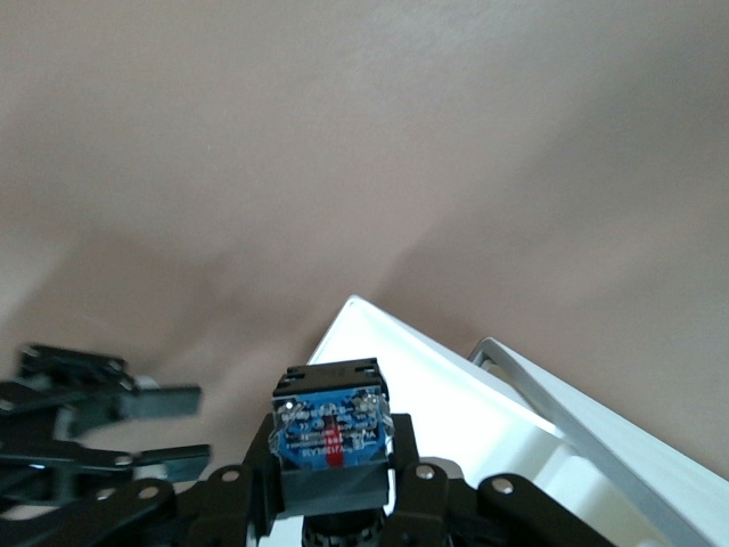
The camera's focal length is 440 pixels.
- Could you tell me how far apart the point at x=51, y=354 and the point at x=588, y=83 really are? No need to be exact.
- 0.43 metres
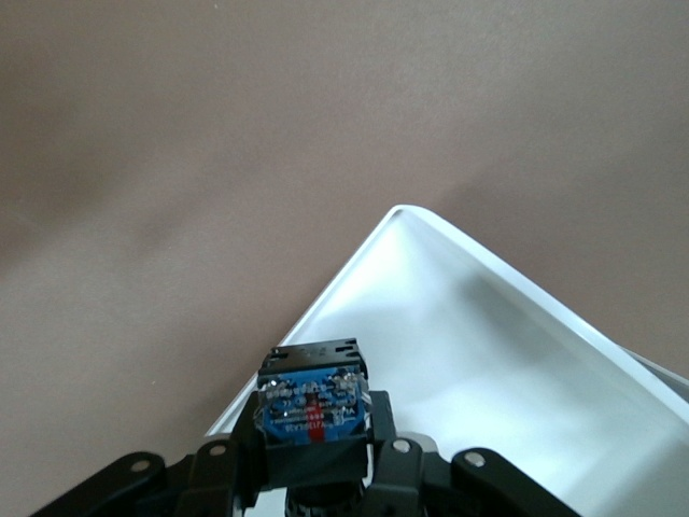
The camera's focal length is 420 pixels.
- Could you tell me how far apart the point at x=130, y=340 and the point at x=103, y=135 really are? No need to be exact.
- 0.12 metres
